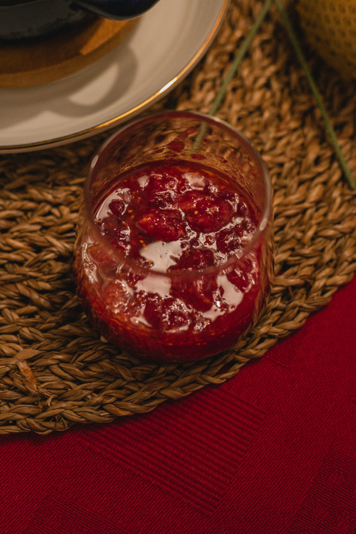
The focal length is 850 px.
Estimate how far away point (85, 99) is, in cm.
37.8
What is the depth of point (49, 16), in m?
0.34
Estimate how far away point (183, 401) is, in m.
0.37
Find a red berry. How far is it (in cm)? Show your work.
Pixel: (205, 212)
Endpoints: (179, 203), (229, 219)
Apparent span = sqrt((229 - 179)^2 + (219 - 203)^2) = 52 px
True span: about 2.2 cm
Depth = focal length * true span / apparent span = 850 * 2.2 / 52 = 36.0 cm
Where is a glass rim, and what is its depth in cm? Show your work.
Pixel: (189, 271)
Endpoints: (84, 196), (271, 196)
Apparent span = 271 - 84 = 187 px
True span: about 7.3 cm
Depth = focal length * true span / apparent span = 850 * 7.3 / 187 = 33.2 cm
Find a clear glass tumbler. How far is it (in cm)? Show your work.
Pixel: (174, 237)
Endpoints: (165, 361), (184, 113)
Apparent span = sqrt((184 - 165)^2 + (361 - 113)^2) = 249 px
True span: about 10.1 cm
Depth = focal length * true span / apparent span = 850 * 10.1 / 249 = 34.5 cm
